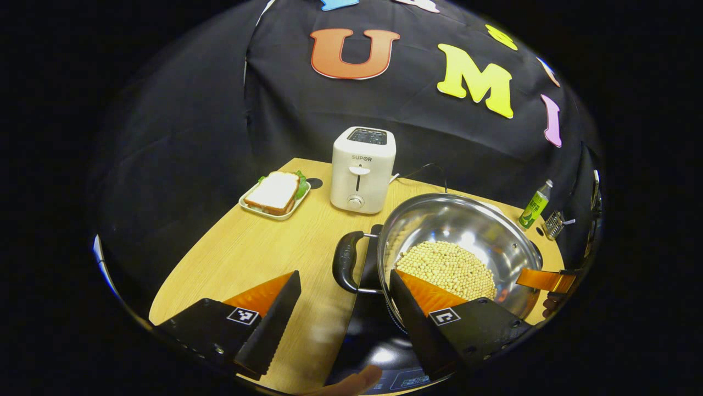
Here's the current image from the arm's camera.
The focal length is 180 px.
extra camera distance the point at (383, 199) compared to the point at (428, 278) ... 17.2 centimetres.
sensor-to-point at (421, 150) distance ... 57.9 centimetres.
the point at (240, 130) / the point at (402, 148) distance ... 62.9 centimetres.
real distance the point at (428, 278) to the point at (319, 191) ... 33.9 centimetres.
depth order the point at (319, 191) vs the point at (402, 148) - farther ... The point at (402, 148).
the point at (264, 97) range from camera ... 50.7 centimetres.
the point at (240, 130) distance to camera ... 53.6 centimetres.
